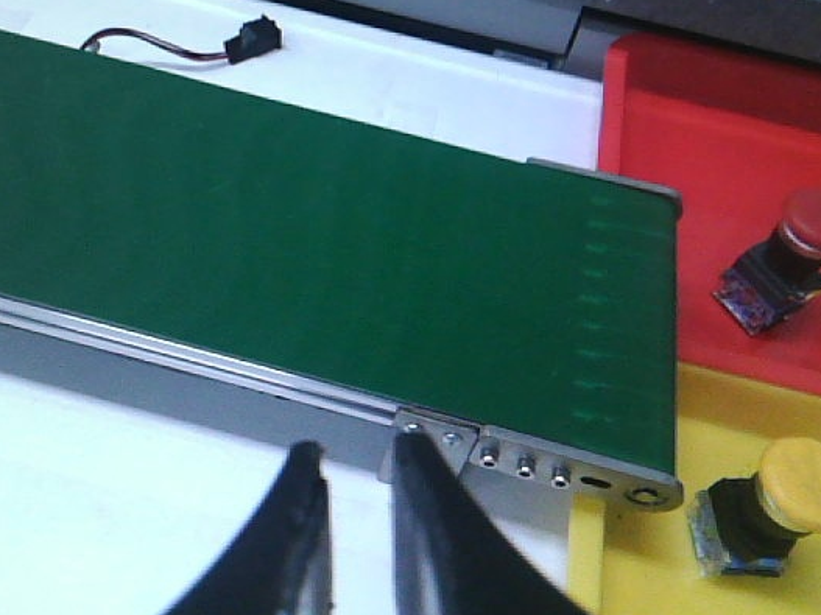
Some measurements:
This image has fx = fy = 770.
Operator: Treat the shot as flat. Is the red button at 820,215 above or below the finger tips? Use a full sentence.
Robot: The red button at 820,215 appears above the finger tips in the shot.
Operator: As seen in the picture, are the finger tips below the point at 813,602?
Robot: No.
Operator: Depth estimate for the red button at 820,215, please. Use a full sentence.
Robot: Measured from the camera, the red button at 820,215 is 36.6 cm away.
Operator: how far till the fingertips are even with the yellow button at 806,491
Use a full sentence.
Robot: The yellow button at 806,491 lies ahead of the gripper tips, along the gripper axis, by 14.6 cm.
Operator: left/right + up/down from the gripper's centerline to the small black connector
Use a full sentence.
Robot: To aim the arm at the small black connector, jog it 6.9 cm to the left and 4.7 cm up.
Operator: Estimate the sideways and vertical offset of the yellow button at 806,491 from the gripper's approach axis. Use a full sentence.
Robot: The sideways and vertical offset from the gripper's axis to the yellow button at 806,491 is 16.4 cm to the right and 10.1 cm down.
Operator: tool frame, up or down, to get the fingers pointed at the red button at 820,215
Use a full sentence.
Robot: To aim directly at the red button at 820,215, the end effector must shift, in its own frame, down.
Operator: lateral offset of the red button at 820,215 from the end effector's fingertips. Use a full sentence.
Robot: To be in line with the red button at 820,215, the fingertips should slide 21.6 cm to the right.
